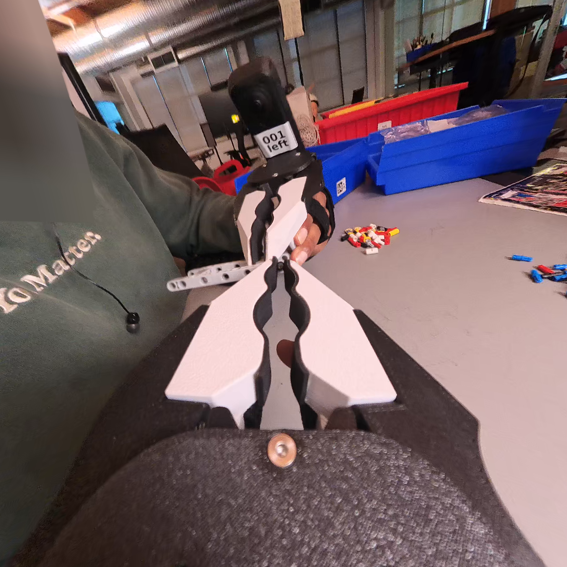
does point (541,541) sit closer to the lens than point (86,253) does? Yes.
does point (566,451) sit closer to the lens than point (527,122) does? Yes.
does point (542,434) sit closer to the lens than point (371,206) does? Yes.
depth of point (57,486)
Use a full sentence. As far as I can tell, point (57,486) is 6.8in from the camera.
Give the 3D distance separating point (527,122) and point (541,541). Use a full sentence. The direct distance between point (527,122) and point (541,541) works out to 22.5in.
